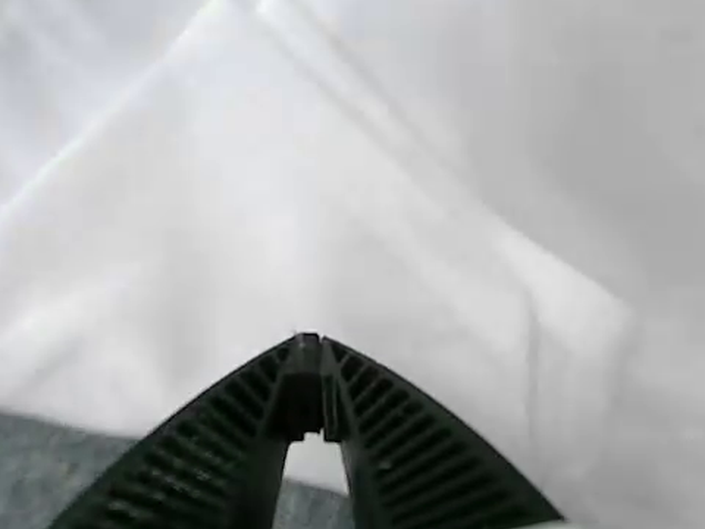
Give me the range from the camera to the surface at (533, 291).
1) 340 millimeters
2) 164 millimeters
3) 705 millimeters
2) 164 millimeters
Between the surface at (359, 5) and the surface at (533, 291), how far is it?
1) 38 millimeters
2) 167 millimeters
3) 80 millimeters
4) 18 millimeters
3) 80 millimeters
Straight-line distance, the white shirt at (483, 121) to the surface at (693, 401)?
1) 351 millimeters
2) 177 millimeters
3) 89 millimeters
3) 89 millimeters
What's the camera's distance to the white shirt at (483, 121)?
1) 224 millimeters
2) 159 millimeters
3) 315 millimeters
2) 159 millimeters
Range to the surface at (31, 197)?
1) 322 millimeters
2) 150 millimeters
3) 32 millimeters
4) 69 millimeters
2) 150 millimeters
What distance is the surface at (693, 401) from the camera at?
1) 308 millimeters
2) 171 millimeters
2) 171 millimeters
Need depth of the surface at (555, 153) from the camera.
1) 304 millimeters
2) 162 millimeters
2) 162 millimeters
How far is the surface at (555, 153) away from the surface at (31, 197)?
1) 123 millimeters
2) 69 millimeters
1) 123 millimeters
